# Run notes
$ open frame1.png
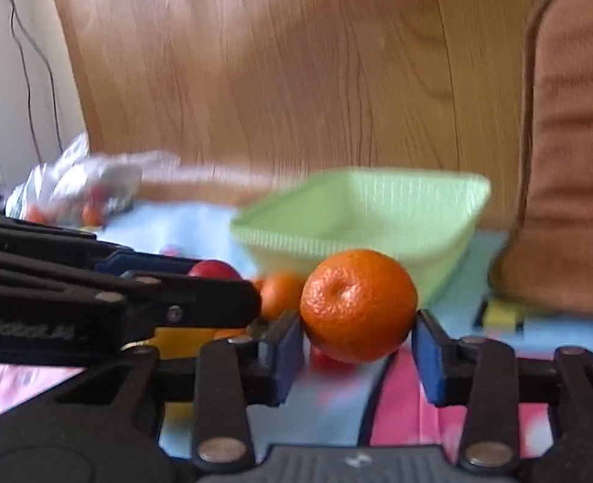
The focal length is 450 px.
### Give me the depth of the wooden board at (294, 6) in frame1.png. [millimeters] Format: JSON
{"estimate_mm": 415}

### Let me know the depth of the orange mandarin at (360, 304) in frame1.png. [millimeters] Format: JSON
{"estimate_mm": 135}

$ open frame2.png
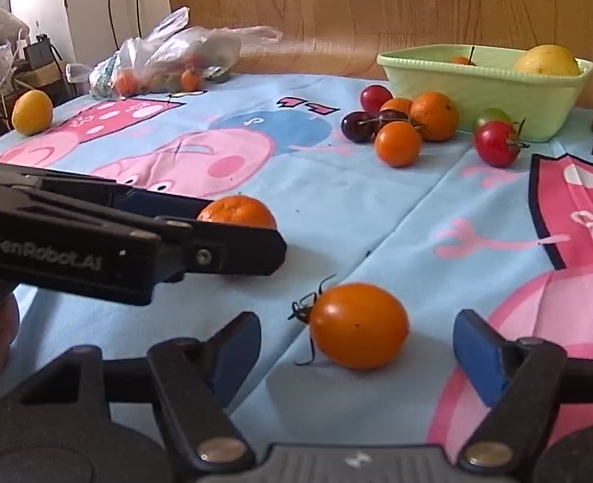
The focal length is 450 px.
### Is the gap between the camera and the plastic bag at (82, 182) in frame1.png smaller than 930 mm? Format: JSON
{"estimate": true}

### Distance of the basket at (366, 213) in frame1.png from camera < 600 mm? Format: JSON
{"estimate": true}

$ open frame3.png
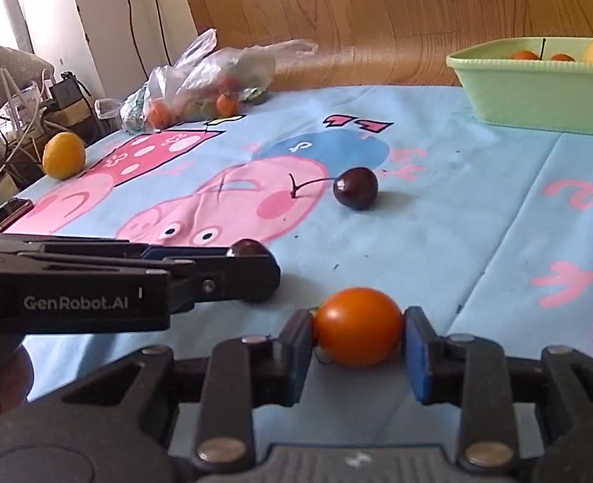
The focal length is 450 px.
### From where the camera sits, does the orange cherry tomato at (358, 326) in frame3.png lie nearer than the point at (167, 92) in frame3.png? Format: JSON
{"estimate": true}

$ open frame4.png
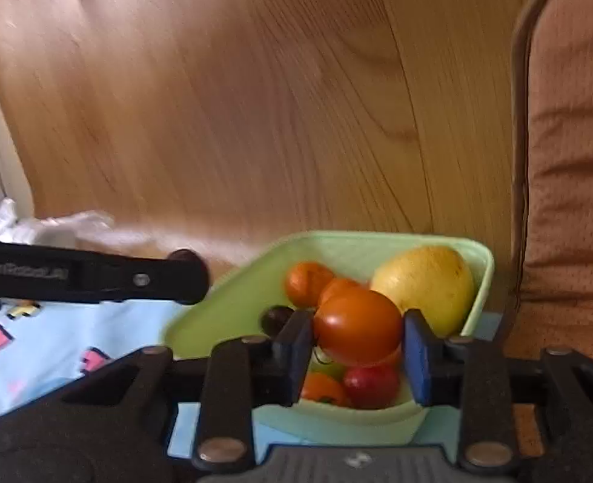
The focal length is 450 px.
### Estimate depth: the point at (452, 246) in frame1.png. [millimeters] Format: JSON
{"estimate_mm": 263}

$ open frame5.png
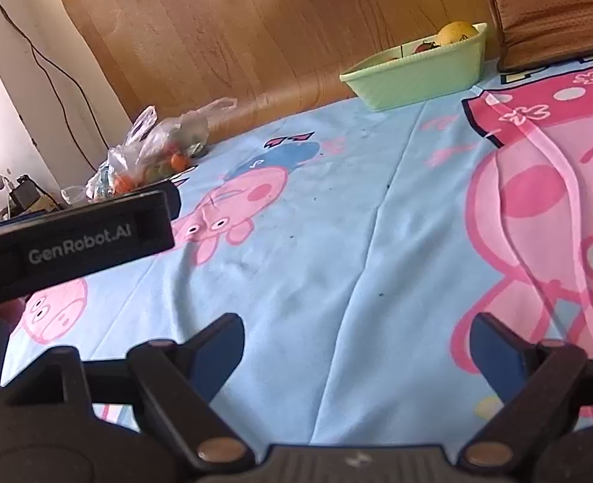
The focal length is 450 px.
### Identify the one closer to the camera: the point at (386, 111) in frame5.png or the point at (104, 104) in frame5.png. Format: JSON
{"estimate": "point at (386, 111) in frame5.png"}

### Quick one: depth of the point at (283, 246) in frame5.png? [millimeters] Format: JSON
{"estimate_mm": 329}

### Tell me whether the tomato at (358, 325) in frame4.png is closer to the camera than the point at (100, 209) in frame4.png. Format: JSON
{"estimate": true}

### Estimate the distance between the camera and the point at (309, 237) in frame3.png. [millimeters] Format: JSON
{"estimate_mm": 250}

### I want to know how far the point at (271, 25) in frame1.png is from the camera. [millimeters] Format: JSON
{"estimate_mm": 440}

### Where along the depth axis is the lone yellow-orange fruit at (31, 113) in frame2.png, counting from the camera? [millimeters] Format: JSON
{"estimate_mm": 529}

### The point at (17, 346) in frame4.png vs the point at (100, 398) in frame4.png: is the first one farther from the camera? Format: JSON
{"estimate": true}

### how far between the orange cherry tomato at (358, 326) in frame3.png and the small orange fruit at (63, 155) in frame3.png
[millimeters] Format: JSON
{"estimate_mm": 542}

